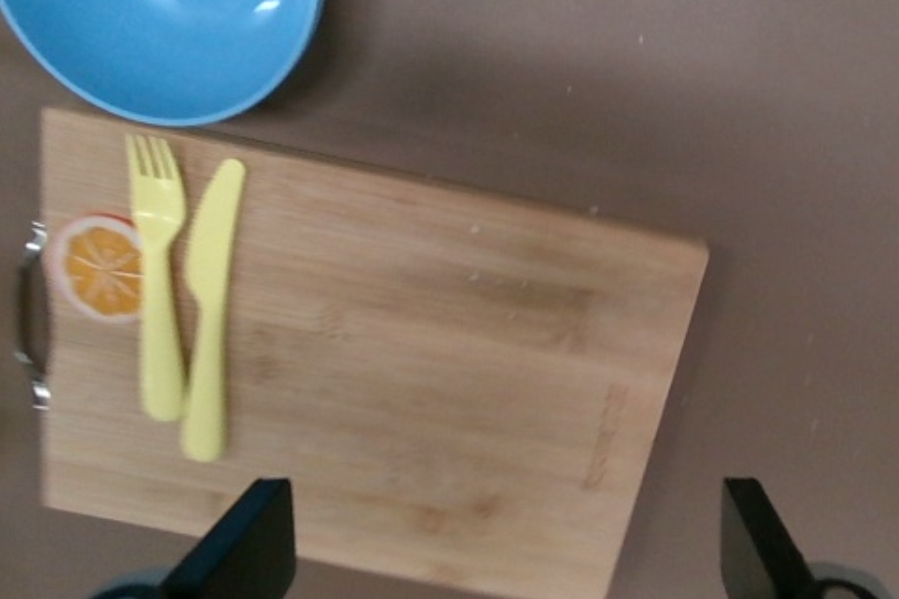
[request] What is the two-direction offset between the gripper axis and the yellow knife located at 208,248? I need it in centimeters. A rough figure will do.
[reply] Left by 16 cm, then up by 3 cm.
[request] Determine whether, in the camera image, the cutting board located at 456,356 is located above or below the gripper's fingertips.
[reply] Above.
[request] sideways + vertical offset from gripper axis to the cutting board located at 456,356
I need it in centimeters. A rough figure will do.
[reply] Left by 4 cm, then down by 3 cm.
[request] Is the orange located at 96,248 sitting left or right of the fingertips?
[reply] Left.
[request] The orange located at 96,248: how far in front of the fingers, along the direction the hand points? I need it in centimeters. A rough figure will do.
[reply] Approximately 20 cm.
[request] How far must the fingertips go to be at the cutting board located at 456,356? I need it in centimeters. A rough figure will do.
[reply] Approximately 22 cm.
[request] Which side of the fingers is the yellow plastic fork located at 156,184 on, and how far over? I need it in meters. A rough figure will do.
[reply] Left by 0.18 m.
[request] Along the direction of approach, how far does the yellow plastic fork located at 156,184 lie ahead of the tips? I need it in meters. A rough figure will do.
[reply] Approximately 0.19 m.
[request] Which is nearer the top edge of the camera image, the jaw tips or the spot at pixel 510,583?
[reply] The jaw tips.
